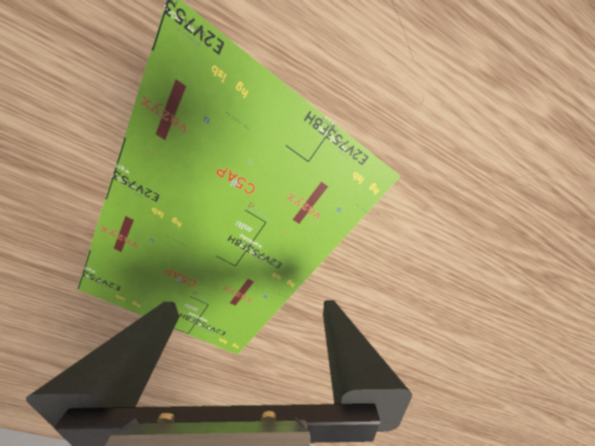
Q1. What's the camera's distance to point (151, 58)?
A: 165 mm
B: 108 mm
A1. B: 108 mm

Q2. the camera and point (13, 41) less than 52 mm apart?
A: Yes
B: No
A2. B: No

Q3. What distance is the book at (223, 189) from the camera at?
A: 66 mm
B: 138 mm
C: 288 mm
A3. B: 138 mm

Q4. Tell which is farther away: point (558, 83) or point (6, 243).
A: point (6, 243)
B: point (558, 83)
A4. A: point (6, 243)

Q5. What distance is there between the book at (223, 189) and point (558, 83)?
A: 209 mm
B: 345 mm
A5. A: 209 mm

Q6. Is point (593, 183) more distant from the camera than 80 mm?
A: Yes
B: No
A6. A: Yes

Q7. What is the depth value of point (480, 51)?
A: 28 mm
B: 58 mm
C: 13 mm
D: 120 mm
A7. D: 120 mm

Q8. What's the camera's distance to point (456, 147)?
A: 73 mm
B: 142 mm
A8. B: 142 mm

